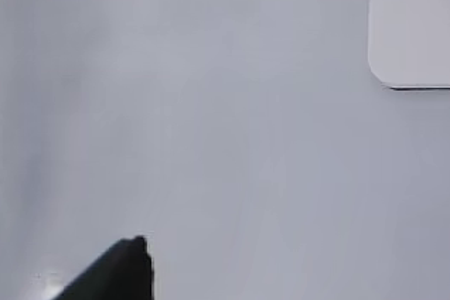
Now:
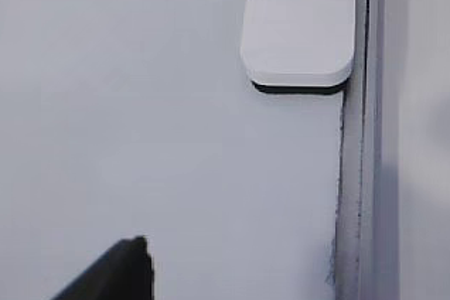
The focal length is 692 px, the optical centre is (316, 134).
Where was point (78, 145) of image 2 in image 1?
[229, 152]
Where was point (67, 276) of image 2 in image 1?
[240, 282]
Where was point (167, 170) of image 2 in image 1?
[311, 177]
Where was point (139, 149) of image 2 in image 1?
[283, 155]
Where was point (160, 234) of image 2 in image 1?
[312, 243]
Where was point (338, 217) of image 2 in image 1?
out of view
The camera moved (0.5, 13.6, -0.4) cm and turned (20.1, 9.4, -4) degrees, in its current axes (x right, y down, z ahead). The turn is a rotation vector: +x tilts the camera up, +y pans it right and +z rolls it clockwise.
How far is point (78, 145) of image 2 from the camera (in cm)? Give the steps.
In image 1: (229, 152)
Lens distortion: small
With the camera's turn undone = (229, 152) rotated by (-20.1, -9.4, 4) degrees = (87, 402)
Parallax in y = 402 - 145 = 257 px
Pixels from centre = 402 - 134 = 268 px
Depth = (focal length × move down - pixels from centre × move ahead) / parallax = (692 × 13.6 - 268 × (-0.4)) / 257 = (9411.2 - (-107.2)) / 257 = 9518.4 / 257 = 37.0 cm
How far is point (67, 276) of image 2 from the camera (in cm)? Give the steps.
In image 1: (240, 282)
Lens distortion: small
With the camera's turn undone = (240, 282) rotated by (-20.1, -9.4, 4) degrees = (77, 570)
Parallax in y = 570 - 276 = 294 px
Pixels from centre = 570 - 134 = 436 px
Depth = (focal length × move down - pixels from centre × move ahead) / parallax = (692 × 13.6 - 436 × (-0.4)) / 294 = (9411.2 - (-174.4)) / 294 = 9585.6 / 294 = 32.6 cm
